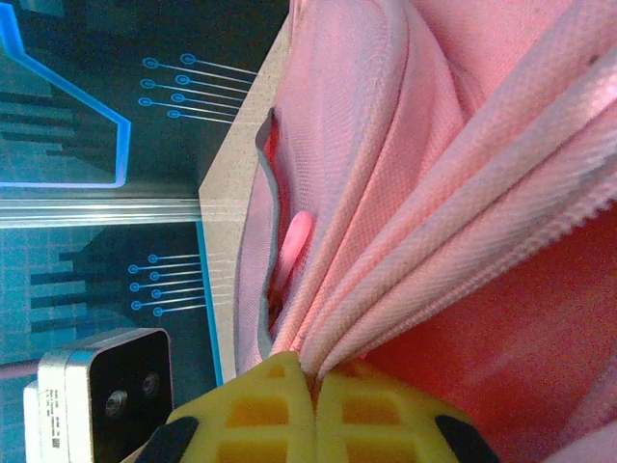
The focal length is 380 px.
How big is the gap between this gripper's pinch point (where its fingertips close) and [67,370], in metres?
0.094

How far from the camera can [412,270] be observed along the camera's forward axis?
0.071 m

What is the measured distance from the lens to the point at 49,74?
1.368ft

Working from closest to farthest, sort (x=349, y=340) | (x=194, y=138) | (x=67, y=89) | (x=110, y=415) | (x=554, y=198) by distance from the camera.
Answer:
(x=554, y=198) → (x=349, y=340) → (x=110, y=415) → (x=67, y=89) → (x=194, y=138)

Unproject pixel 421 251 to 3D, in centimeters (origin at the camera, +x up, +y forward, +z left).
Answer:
(-0.3, 6.9, -2.0)

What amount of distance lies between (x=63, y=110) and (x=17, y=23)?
0.443 feet

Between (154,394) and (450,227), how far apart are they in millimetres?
143

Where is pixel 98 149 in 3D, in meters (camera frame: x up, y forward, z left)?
(0.131, 0.573, 0.323)

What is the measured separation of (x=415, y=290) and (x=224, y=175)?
58.1cm

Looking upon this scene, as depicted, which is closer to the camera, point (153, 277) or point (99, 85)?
point (99, 85)

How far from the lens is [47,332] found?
0.661 meters

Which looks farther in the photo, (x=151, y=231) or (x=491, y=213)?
(x=151, y=231)

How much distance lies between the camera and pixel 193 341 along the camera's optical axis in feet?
2.525

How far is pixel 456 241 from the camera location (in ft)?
0.216

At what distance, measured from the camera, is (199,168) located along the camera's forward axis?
0.688 m

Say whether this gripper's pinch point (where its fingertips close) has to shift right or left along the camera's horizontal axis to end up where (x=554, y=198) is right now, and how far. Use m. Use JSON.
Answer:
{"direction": "right", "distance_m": 0.036}

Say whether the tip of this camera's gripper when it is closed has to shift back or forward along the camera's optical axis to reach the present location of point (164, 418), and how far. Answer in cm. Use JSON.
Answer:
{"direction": "forward", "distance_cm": 6.6}

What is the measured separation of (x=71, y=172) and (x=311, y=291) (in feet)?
2.206

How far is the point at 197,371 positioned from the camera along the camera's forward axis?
756mm

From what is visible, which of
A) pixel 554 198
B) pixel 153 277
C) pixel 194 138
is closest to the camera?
pixel 554 198

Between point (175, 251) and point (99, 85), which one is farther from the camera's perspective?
point (175, 251)

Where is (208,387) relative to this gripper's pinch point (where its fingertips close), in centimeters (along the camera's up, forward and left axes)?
(-27.1, 66.4, 20.5)

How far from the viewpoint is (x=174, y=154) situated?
0.628 m

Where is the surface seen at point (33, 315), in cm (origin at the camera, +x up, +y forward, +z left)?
(-14.2, 65.9, 48.8)

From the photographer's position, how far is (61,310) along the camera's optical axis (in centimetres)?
68.0

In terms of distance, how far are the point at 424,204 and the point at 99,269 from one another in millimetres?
786

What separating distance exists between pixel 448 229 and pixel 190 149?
61.3 cm
